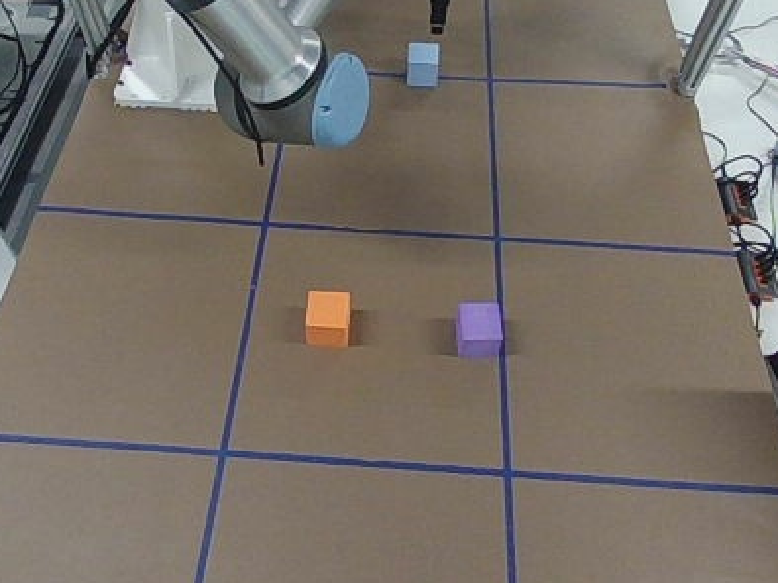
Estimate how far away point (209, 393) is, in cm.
106.7
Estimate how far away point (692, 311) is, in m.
1.151
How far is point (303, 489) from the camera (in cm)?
98.8
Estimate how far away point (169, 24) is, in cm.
133.2
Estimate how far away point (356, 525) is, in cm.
96.1
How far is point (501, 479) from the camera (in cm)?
99.9
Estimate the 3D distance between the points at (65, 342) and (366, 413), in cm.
47.6
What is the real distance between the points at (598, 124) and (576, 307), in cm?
42.3
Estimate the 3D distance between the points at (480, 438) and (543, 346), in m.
0.184
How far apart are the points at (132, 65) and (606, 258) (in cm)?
97.7
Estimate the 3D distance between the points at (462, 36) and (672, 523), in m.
1.017
